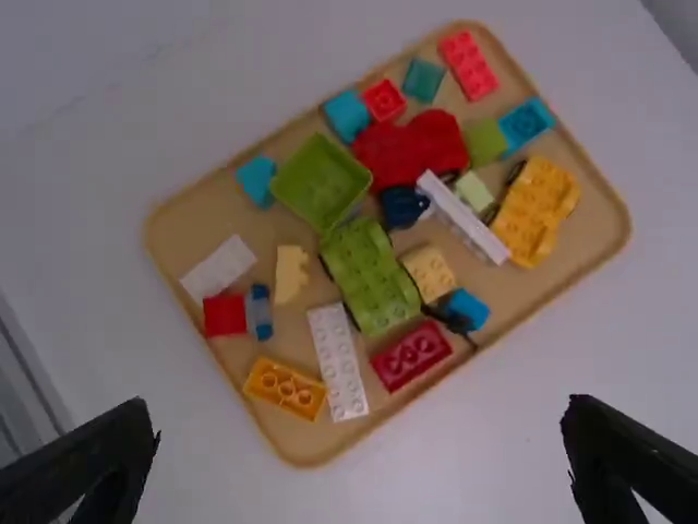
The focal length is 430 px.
The depth at the green hollow block at [322, 182] is 35.8 cm.
In camera coordinates, the white brick at [338, 361] has a depth of 36.1 cm.
The pale yellow block at [429, 273] measures 3.2 cm across.
The red brick at [410, 355] lies at roughly 35.6 cm from the camera.
A ruler laid along the white brick at [338, 361] would read about 9.7 cm.
The estimate for the length of the orange-yellow brick at [285, 390] is 6.5 cm.
The real-world width of the orange-yellow brick at [285, 390] is close to 3.2 cm.
